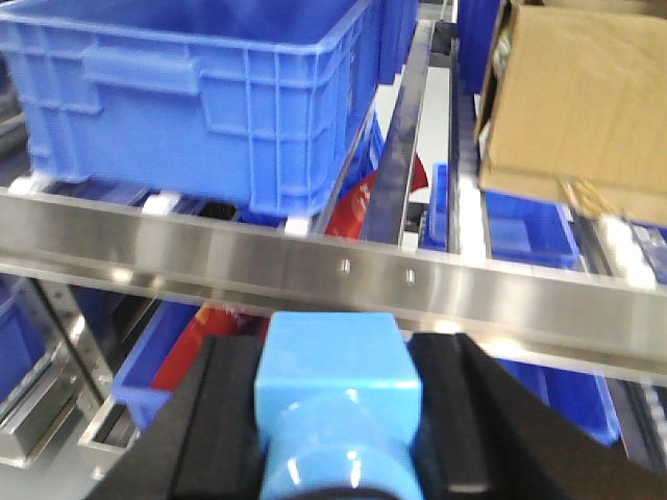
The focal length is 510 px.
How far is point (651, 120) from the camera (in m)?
0.48
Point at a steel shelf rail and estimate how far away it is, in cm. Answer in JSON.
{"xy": [313, 260], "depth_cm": 47.8}
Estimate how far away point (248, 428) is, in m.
0.09
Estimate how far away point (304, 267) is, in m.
0.48
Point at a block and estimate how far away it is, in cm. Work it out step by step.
Pixel: (337, 379)
Endpoints: (254, 406), (421, 406)
Size in the image = 421 - 254 = 167 px
Actual size ≈ 3.0 cm
Depth = focal length · actual size / size in the image = 510 · 3.0 / 167 = 9.2 cm
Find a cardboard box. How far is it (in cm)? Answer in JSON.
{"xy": [584, 94], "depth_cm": 48.9}
